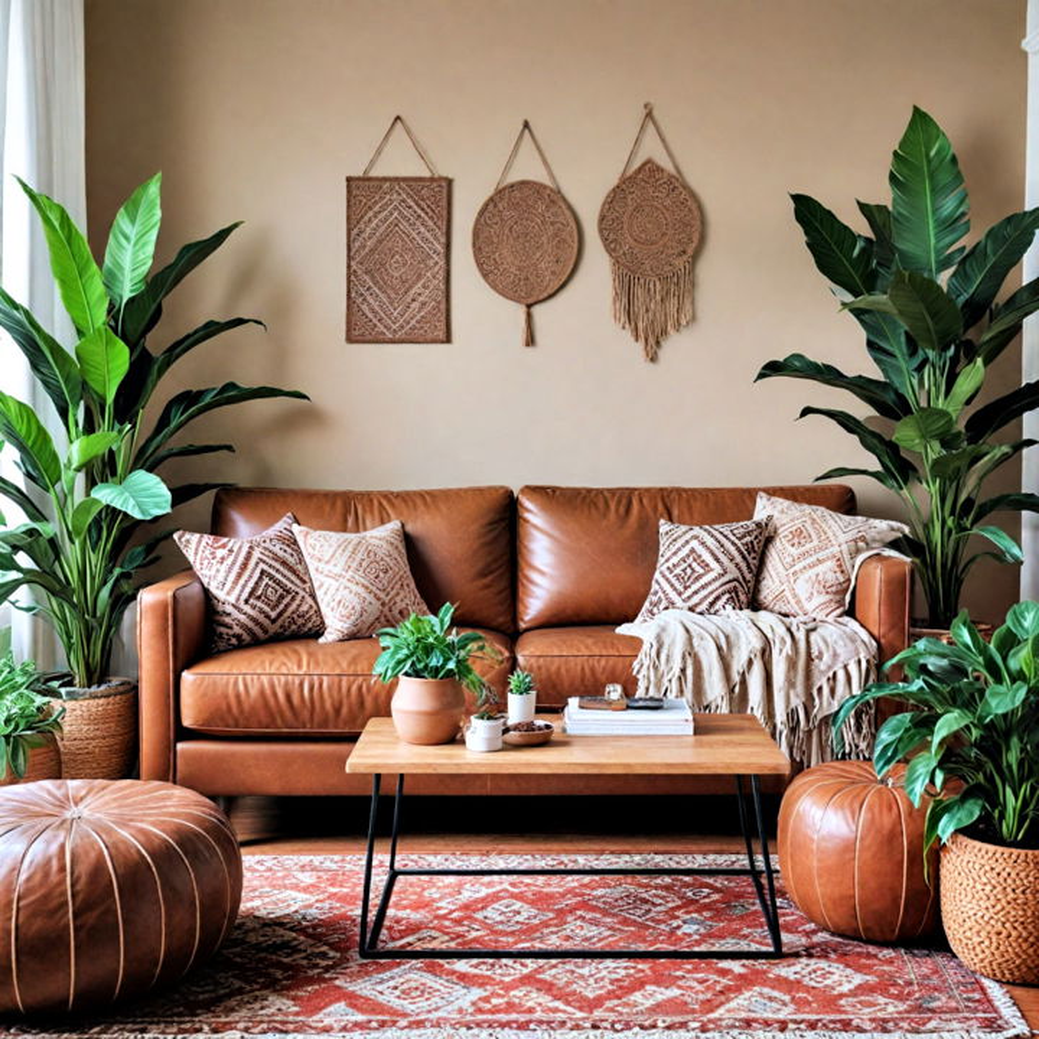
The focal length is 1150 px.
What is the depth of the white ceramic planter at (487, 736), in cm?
244.5
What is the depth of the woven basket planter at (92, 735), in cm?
330.7
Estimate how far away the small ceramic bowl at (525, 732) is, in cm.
250.8
